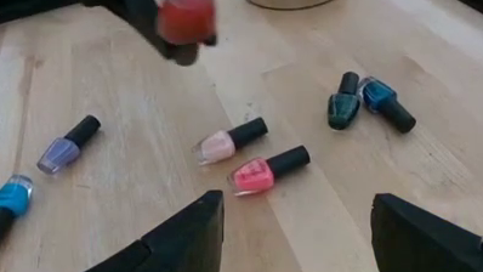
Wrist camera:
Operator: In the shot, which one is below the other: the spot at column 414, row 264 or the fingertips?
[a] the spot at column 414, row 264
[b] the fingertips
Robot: a
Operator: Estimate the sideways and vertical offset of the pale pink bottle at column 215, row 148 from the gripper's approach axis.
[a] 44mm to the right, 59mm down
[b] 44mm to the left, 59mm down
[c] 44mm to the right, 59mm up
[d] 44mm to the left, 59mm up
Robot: b
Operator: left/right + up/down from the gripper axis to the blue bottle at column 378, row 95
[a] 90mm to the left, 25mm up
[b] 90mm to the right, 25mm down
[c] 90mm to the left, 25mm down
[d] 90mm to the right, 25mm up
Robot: b
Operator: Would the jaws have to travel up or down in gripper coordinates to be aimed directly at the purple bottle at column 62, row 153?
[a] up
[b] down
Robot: b
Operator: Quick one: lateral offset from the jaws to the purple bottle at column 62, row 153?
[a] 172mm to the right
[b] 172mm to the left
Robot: b
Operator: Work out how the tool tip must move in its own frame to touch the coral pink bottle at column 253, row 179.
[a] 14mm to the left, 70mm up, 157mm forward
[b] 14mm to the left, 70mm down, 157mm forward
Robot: b
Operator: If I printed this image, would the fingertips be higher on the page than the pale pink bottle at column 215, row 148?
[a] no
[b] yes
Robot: a
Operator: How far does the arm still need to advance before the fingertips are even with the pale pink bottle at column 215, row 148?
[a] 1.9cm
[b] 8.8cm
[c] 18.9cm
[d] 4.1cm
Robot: c
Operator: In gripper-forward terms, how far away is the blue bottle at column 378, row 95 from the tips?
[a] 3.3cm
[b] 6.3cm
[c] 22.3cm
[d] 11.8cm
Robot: c
